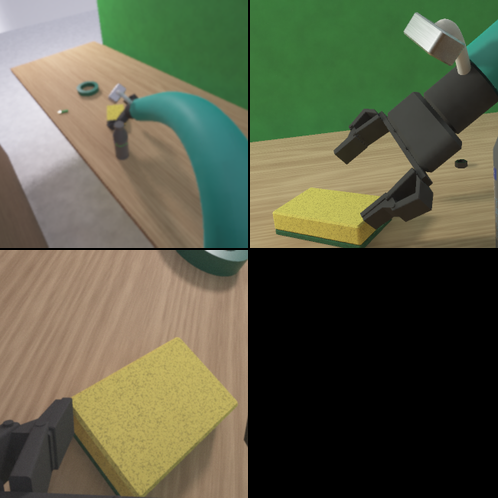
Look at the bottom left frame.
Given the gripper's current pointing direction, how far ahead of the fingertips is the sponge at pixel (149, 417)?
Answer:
0.8 in
